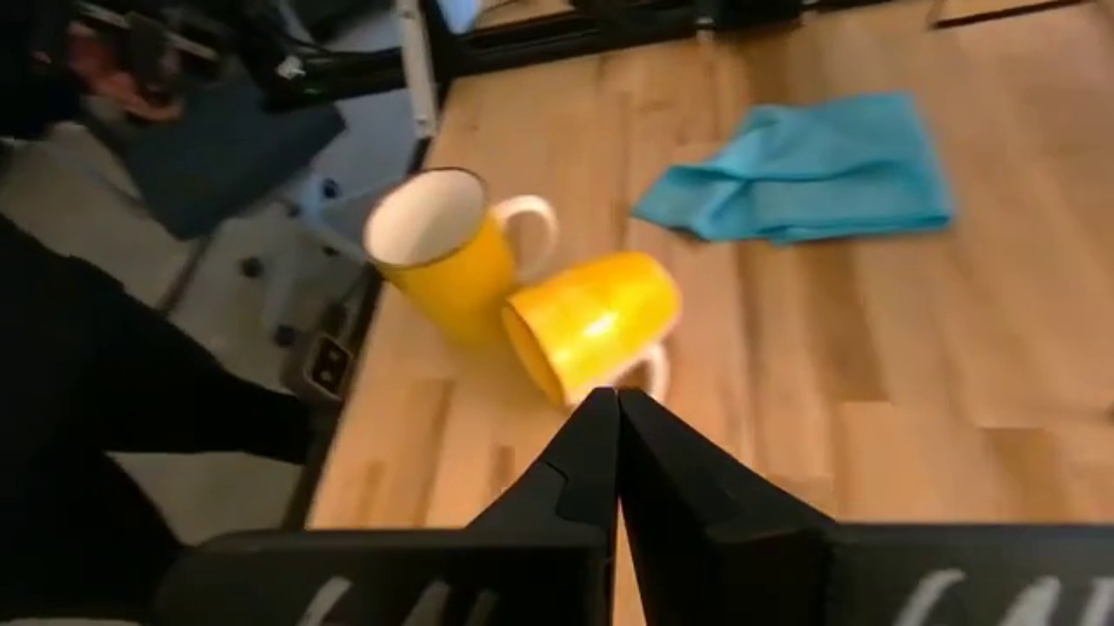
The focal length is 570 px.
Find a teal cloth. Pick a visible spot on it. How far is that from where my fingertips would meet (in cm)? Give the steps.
Where the fingertips would meet: pixel (623, 409), depth ≈ 10.9 cm
Teal cloth: pixel (825, 173), depth ≈ 45.1 cm
Forward = object depth − fingertip depth = 45.1 − 10.9 = 34.2 cm
Right of the fingertips ≈ 19.6 cm
Down from the fingertips ≈ -13.1 cm
Distance = √(forward² + right² + down²) = √(34.2² + 19.6² + (-13.1)²) = 41.5 cm
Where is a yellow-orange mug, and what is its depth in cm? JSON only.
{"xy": [589, 322], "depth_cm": 34.3}
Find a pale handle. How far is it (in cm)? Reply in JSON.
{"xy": [524, 206], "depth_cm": 41.3}
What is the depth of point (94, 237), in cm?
232.0
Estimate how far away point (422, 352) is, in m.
0.475
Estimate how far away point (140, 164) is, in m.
1.390
